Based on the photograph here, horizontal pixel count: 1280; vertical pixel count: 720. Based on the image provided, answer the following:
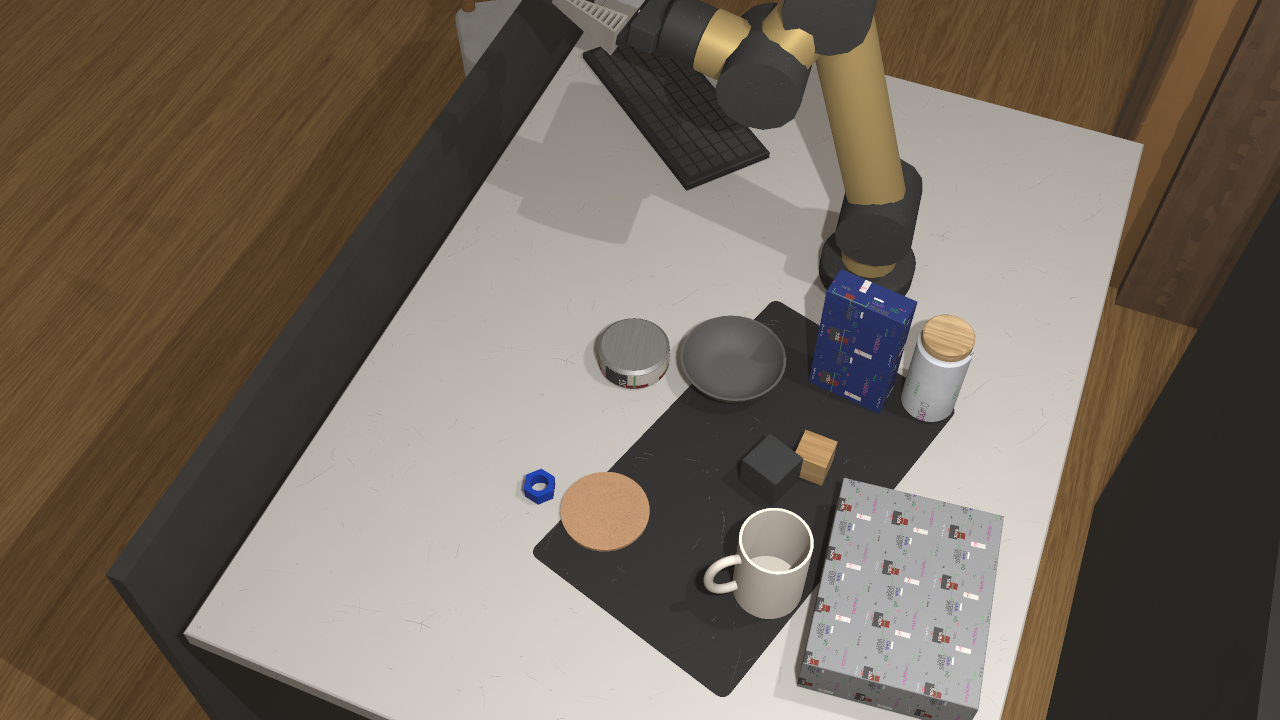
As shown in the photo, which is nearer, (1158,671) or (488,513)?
(488,513)

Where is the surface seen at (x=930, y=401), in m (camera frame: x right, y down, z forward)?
(0.329, 0.047, 1.451)

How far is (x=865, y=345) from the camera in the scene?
4.650ft

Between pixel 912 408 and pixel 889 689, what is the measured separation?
1.183 feet

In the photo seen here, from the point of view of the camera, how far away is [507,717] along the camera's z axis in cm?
127.9

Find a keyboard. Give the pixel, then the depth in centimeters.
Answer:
[676,114], 176.9 centimeters

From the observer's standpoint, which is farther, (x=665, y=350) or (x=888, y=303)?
(x=665, y=350)

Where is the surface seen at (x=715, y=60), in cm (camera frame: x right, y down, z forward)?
(7.8, -31.0, 132.7)

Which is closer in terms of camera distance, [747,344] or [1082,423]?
[747,344]

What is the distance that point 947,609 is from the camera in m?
1.285

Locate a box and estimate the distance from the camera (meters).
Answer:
[904, 604], 1.288 meters

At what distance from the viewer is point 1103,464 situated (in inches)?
98.58

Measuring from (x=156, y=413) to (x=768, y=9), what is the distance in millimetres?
1717

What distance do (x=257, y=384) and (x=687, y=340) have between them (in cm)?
49.0

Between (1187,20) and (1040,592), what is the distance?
104.5 cm

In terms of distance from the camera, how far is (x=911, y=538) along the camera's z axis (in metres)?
1.332

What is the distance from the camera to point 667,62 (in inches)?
72.13

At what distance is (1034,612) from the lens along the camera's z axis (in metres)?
2.317

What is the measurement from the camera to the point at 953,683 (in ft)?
4.066
